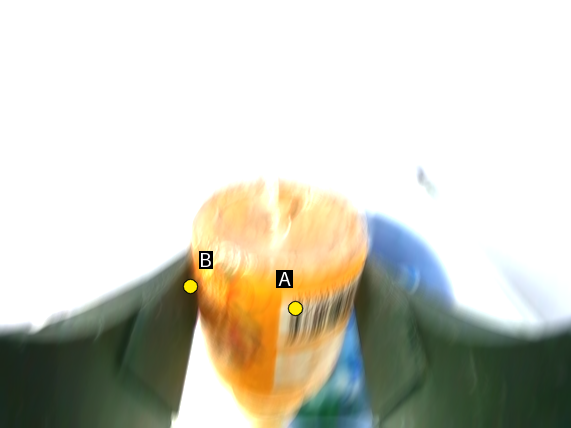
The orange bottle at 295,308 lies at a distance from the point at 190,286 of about four centimetres.
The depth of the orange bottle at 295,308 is ten centimetres.
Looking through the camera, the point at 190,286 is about thirteen centimetres away.
